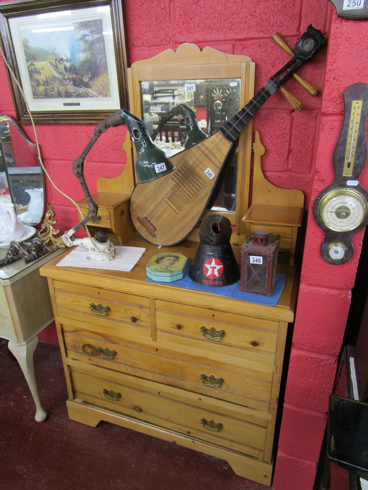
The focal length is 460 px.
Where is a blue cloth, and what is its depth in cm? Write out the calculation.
Location: (231, 289)
Endpoints: (146, 280), (280, 295)
Size in the image = sqrt((280 - 146)^2 + (295 - 280)^2) = 135 px
Real size ≈ 47.3 cm
Depth = focal length * real size / size in the image = 460 * 47.3 / 135 = 161.2 cm
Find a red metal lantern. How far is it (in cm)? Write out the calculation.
Location: (259, 263)
Endpoints: (256, 293), (263, 230)
Size in the image = sqrt((263 - 256)^2 + (293 - 230)^2) = 63 px
Real size ≈ 21.4 cm
Depth = focal length * real size / size in the image = 460 * 21.4 / 63 = 156.3 cm
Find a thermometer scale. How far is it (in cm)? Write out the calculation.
Location: (352, 137)
Endpoints: (347, 176), (357, 100)
Size in the image = sqrt((357 - 347)^2 + (176 - 100)^2) = 77 px
Real size ≈ 20.9 cm
Depth = focal length * real size / size in the image = 460 * 20.9 / 77 = 124.9 cm
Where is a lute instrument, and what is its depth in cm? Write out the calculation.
Location: (205, 164)
Endpoints: (143, 236), (318, 31)
Size in the image = sqrt((318 - 143)^2 + (236 - 31)^2) = 270 px
Real size ≈ 106.9 cm
Depth = focal length * real size / size in the image = 460 * 106.9 / 270 = 182.1 cm
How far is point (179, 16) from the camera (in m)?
1.763
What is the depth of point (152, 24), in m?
1.809
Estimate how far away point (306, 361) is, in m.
1.579
